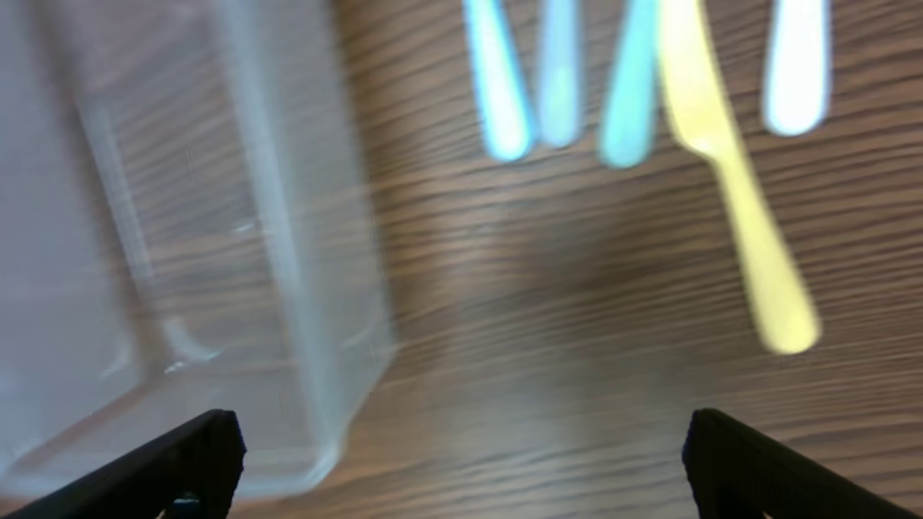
Q: gripper to the pale blue knife at column 626, row 124: go left or go right? Reply in plain English.
A: Right, as far as I can tell.
Q: Work out how far the yellow utensil is from the camera's viewpoint. Reply in plain English.
A: Maybe 20.2 cm.
Q: Along the tool's pointing axis, how far past the tip is the pale blue knife at column 626, row 124? Reply in plain English.
A: 14.3 cm ahead.
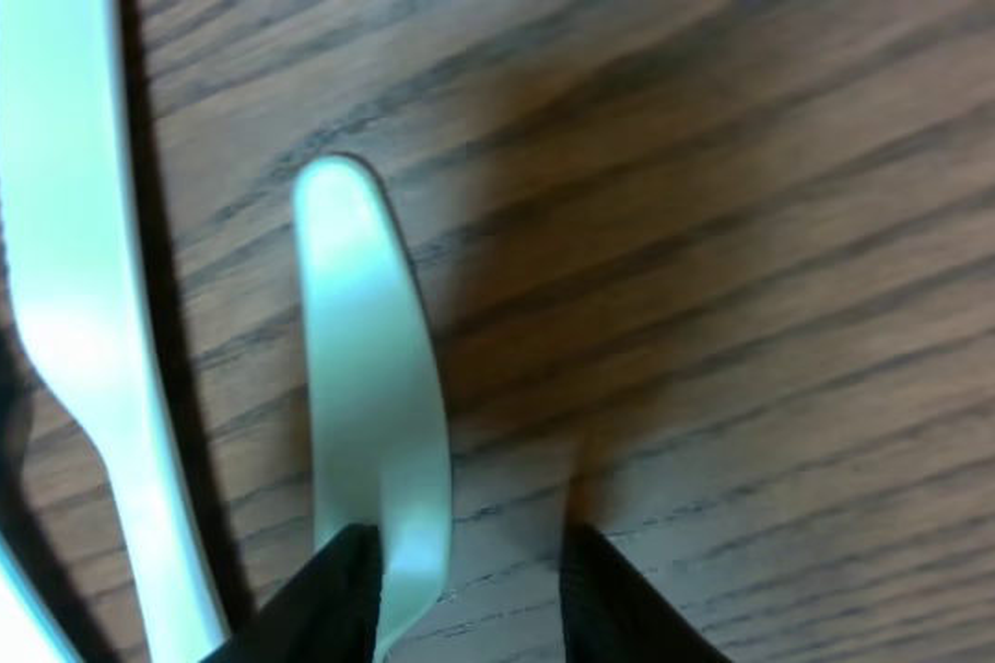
Q: gripper to the white knife at column 58, row 107: go left or go right? Reply in plain English.
A: Left, as far as I can tell.
Q: Work out how far the white knife at column 58, row 107 is from the camera's viewpoint. Reply in plain English.
A: Maybe 7.7 cm.
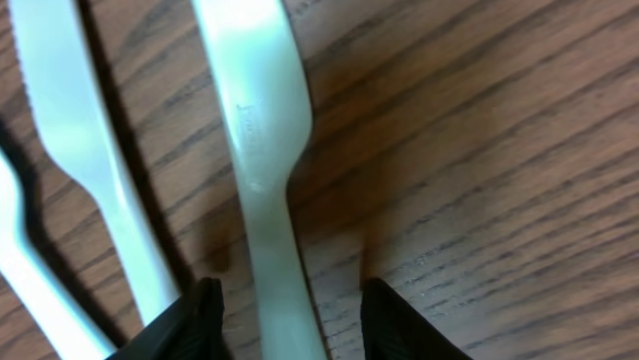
Q: gripper to the white knife at column 69, row 113: go left or go right? Reply in plain English.
A: Left, as far as I can tell.
Q: Work out how far the white knife at column 69, row 113 is from the camera's viewpoint. Reply in plain English.
A: Maybe 9.4 cm.
